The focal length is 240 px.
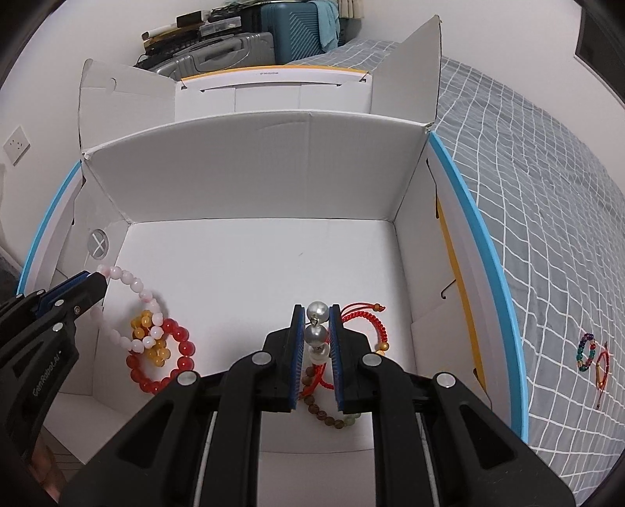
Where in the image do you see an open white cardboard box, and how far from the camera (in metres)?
(254, 172), 0.194 metres

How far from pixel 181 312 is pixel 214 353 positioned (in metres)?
0.052

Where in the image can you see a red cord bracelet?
(371, 318)

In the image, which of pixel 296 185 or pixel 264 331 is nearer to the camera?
pixel 264 331

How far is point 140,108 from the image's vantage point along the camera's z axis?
0.724ft

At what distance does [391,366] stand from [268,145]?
17.1cm

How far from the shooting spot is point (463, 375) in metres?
0.110

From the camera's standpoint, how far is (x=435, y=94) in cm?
14.3

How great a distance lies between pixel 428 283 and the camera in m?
0.169

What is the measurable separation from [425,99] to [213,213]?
233mm

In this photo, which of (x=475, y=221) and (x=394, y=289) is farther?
(x=394, y=289)

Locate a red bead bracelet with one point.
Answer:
(184, 343)

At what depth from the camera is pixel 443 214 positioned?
5.73 inches

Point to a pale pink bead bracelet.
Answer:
(133, 289)

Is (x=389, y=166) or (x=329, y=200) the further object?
(x=329, y=200)

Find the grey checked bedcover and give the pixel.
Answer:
[527,176]

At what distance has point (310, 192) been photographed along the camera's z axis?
0.217 metres

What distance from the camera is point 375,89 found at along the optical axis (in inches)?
12.22

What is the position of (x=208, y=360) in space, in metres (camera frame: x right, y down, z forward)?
(-0.092, 0.090, 0.172)

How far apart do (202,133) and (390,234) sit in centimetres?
20.1

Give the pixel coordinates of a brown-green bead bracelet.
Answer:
[332,419]

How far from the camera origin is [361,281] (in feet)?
0.707

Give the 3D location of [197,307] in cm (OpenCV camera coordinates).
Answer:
(-11.0, 4.8, 19.6)
